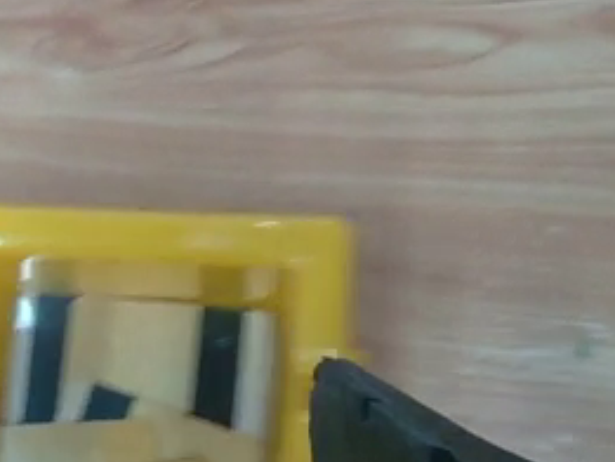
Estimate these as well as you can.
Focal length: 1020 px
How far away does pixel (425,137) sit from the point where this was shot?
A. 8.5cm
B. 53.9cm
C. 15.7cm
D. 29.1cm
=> D
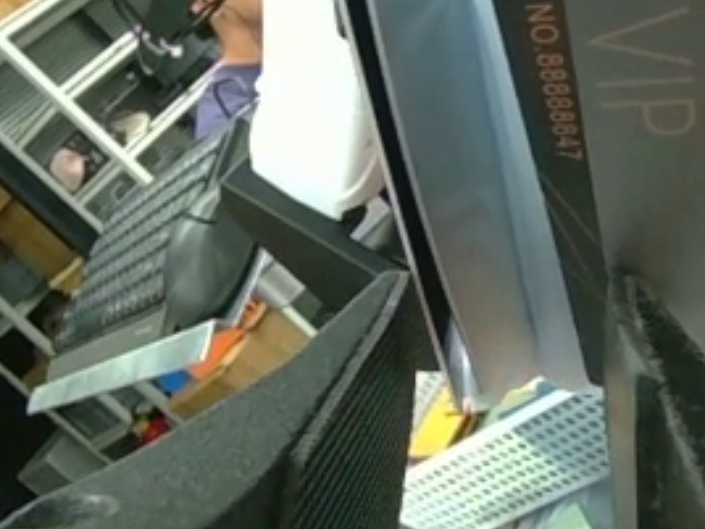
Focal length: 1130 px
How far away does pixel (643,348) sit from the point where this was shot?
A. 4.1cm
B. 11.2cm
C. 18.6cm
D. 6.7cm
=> B
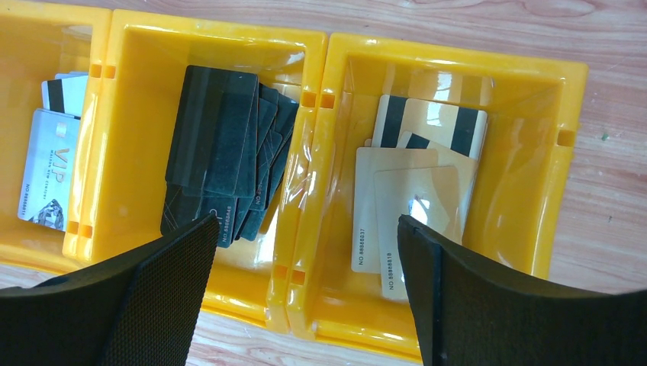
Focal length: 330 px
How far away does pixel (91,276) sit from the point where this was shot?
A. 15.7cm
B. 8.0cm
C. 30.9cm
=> B
